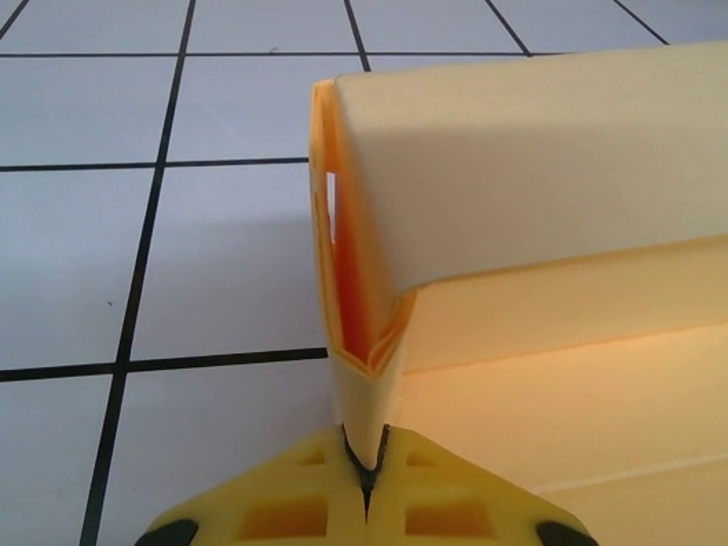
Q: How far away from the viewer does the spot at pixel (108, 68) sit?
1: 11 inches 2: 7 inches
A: 1
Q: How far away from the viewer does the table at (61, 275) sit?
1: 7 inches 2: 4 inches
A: 1
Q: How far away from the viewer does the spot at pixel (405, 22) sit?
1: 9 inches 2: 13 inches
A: 2
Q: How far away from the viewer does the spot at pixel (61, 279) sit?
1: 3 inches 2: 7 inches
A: 2
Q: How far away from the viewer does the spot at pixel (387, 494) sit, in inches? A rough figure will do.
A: 3 inches
